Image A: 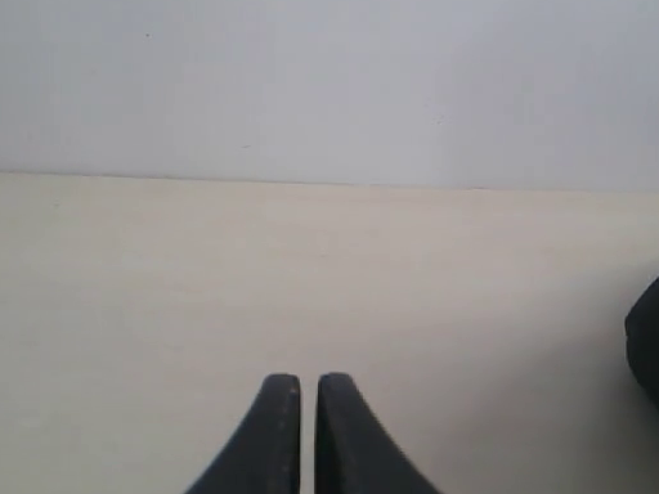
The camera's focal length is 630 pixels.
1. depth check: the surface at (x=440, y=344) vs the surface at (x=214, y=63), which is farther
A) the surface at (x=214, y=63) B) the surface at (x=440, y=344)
A)
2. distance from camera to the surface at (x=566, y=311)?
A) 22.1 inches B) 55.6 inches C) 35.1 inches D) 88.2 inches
A)
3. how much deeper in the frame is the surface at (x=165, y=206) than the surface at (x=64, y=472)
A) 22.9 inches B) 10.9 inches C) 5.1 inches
B)
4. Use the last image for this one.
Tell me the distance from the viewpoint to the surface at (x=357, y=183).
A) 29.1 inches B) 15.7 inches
A)
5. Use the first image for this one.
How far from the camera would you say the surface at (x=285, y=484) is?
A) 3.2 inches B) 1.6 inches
A)
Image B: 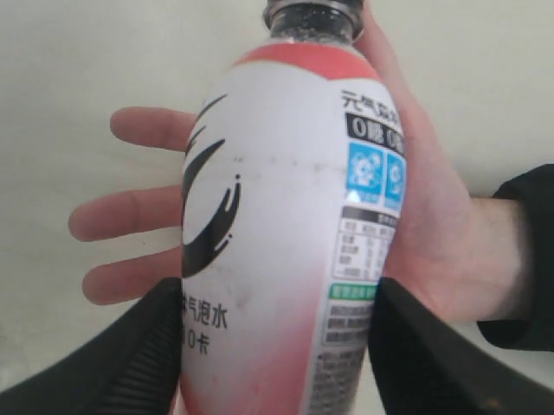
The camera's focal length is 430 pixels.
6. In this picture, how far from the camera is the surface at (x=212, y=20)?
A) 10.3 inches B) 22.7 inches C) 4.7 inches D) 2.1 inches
A)
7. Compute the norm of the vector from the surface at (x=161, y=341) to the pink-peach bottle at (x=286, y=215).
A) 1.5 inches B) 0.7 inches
A)
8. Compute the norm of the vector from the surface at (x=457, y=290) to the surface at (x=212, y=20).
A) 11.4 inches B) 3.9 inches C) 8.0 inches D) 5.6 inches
C)
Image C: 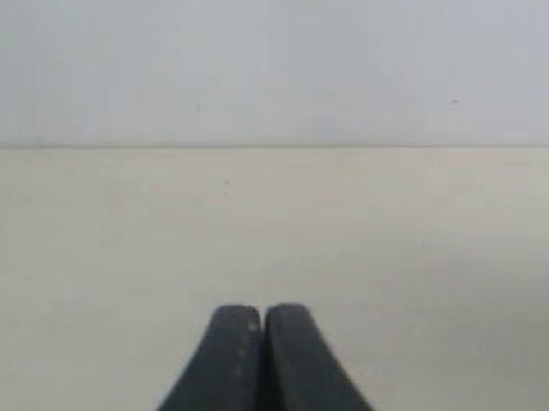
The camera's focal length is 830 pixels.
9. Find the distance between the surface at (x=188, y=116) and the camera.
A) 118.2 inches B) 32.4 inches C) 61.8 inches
B)
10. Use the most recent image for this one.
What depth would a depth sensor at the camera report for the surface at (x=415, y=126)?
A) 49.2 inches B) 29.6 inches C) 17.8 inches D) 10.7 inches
B)
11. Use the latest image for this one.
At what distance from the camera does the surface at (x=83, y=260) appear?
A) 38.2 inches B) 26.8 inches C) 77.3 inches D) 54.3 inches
B)
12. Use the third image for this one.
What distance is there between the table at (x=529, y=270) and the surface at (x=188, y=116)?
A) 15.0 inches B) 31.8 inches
A)
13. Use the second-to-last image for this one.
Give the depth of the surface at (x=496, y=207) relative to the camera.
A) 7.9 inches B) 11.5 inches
A)
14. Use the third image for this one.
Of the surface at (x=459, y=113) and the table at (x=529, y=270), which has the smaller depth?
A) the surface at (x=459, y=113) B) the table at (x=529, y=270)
B)
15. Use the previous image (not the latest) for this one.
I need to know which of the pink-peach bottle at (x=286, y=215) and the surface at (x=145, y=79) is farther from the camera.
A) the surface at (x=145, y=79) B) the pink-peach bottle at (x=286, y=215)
A)
